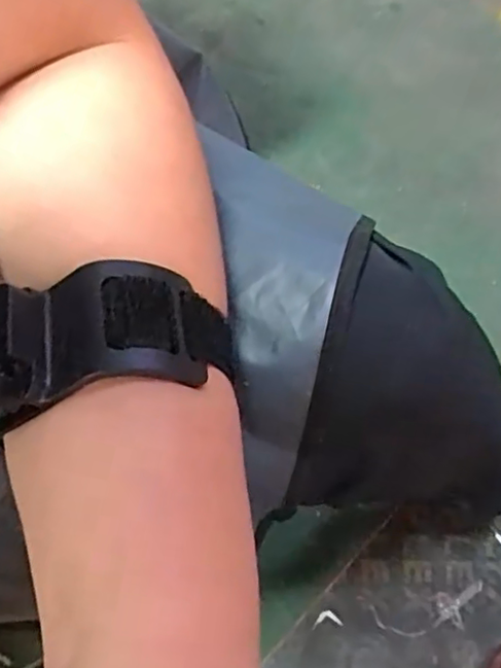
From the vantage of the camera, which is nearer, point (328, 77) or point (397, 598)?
point (397, 598)

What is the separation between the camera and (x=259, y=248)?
0.253 metres

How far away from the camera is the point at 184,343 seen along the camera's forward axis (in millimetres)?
173

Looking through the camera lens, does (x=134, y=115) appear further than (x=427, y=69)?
No

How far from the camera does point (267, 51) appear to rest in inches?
39.71

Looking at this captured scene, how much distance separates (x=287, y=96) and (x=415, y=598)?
2.401 feet

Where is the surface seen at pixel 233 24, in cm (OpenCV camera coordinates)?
(-2.6, -48.0, 102.3)

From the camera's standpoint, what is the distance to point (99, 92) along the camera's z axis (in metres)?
0.208

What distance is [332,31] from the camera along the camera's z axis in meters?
1.013

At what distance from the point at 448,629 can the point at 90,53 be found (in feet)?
2.073

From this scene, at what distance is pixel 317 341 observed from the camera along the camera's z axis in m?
0.235

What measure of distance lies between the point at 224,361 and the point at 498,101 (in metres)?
0.965

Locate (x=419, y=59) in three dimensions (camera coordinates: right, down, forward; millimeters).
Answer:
(262, -425, 1006)

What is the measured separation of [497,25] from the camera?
1050 millimetres

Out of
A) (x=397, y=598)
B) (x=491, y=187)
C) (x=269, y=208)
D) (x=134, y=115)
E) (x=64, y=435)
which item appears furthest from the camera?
(x=491, y=187)

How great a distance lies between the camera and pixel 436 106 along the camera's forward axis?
0.972 metres

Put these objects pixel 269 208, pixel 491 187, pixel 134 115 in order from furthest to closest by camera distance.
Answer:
pixel 491 187, pixel 269 208, pixel 134 115

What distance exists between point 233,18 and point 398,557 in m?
0.834

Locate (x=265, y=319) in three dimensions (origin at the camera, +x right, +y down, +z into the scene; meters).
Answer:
(0.006, -0.005, 0.240)

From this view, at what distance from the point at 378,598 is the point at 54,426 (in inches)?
22.75

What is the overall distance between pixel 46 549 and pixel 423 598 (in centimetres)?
58.8

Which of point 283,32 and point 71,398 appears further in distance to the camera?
point 283,32

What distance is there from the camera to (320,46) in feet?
3.302
